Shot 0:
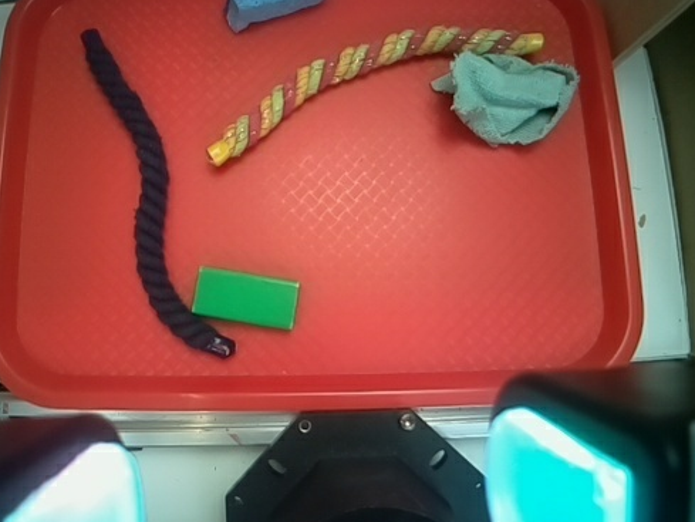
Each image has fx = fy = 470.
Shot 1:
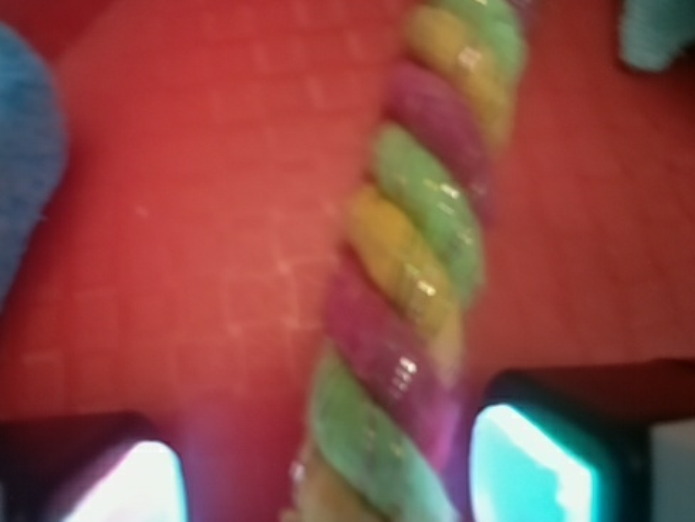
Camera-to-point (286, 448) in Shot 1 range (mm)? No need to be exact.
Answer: 63 mm.
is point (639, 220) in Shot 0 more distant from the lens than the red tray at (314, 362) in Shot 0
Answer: Yep.
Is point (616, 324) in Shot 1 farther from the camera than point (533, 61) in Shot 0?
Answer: Nope.
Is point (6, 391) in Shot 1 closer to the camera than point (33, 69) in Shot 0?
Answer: Yep.
